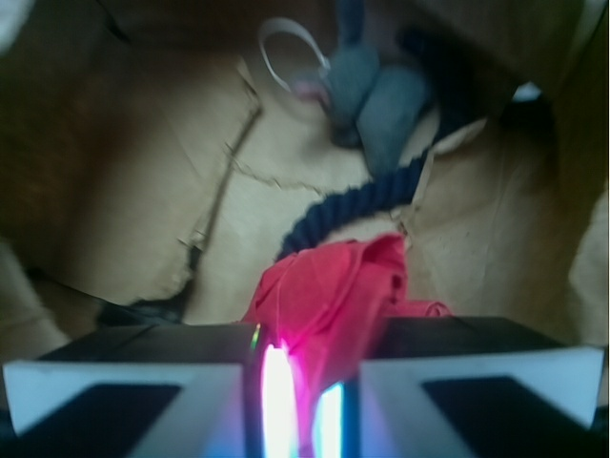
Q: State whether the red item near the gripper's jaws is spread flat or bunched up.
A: It is bunched up.
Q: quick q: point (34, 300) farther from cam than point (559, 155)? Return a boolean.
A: False
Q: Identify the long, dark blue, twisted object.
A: It is a piece of rope.
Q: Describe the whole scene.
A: The camera looks down into what appears to be a worn cardboard box with torn seams. A grey plush toy with a white loop lies near a dark blue rope, and a bunched piece of red cloth sits by the gripper's jaws. The light is dim, with bright glare between the jaws.
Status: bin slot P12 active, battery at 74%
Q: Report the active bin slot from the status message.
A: Slot P12
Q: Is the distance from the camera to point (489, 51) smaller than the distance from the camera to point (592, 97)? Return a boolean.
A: False
